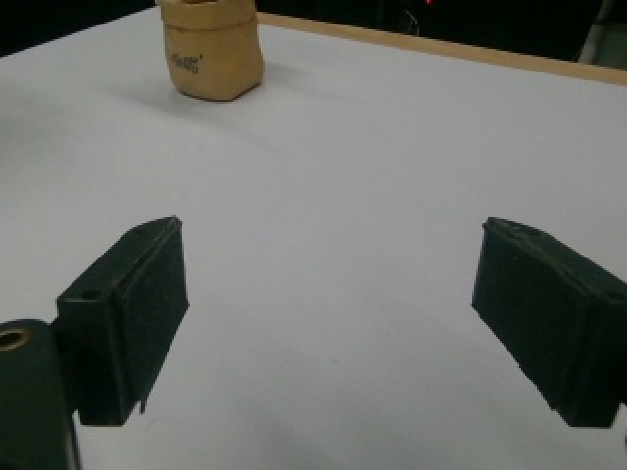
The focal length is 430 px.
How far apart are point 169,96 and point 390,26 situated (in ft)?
5.34

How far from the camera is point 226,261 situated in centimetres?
21.3

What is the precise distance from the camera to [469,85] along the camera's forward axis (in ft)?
1.16

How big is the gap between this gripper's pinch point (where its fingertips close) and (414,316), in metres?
0.09

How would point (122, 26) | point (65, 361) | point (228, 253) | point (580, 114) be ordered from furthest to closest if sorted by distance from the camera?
1. point (122, 26)
2. point (580, 114)
3. point (228, 253)
4. point (65, 361)

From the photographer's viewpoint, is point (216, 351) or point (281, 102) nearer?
point (216, 351)

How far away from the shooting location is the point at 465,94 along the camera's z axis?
0.34m

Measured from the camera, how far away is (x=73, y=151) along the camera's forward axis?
0.31m

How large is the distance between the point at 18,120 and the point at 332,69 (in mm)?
278

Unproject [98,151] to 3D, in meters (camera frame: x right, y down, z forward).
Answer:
(-0.156, -0.061, 0.303)

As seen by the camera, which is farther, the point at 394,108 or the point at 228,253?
the point at 394,108

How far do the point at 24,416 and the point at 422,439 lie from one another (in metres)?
0.13

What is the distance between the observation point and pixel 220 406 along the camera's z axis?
6.14 inches

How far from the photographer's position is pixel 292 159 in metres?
0.28

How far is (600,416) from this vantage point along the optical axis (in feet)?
0.24

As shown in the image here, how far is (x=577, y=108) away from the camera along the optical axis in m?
0.31

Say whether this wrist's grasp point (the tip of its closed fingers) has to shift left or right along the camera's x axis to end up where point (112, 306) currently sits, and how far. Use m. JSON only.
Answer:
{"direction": "left", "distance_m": 0.037}

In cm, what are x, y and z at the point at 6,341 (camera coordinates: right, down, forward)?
(-4.8, 1.7, 6.5)

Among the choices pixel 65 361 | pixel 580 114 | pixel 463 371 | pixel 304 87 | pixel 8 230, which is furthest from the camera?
pixel 304 87

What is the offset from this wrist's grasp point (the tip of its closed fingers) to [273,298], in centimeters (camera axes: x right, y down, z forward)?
(-2.3, 2.2, 8.1)

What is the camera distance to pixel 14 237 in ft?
0.77

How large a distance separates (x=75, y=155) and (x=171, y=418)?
228 millimetres

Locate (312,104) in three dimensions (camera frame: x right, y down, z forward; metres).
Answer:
(-0.001, -0.105, 0.343)

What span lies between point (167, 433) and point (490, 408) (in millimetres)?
114

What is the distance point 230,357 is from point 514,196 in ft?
0.57

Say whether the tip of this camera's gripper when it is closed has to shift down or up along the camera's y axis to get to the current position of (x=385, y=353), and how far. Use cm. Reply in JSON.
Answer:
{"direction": "down", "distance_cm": 4.0}

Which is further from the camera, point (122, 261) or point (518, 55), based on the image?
point (518, 55)
